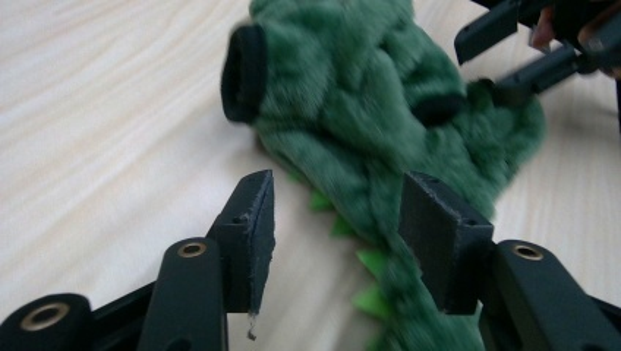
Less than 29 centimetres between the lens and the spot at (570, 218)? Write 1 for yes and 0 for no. 1
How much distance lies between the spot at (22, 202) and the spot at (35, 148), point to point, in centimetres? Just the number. 3.3
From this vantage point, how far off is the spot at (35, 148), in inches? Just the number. 6.7
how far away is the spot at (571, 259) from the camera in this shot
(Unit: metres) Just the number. 0.195
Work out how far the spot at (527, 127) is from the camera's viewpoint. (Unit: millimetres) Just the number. 183
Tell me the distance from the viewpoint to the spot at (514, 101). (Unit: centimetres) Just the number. 17.6
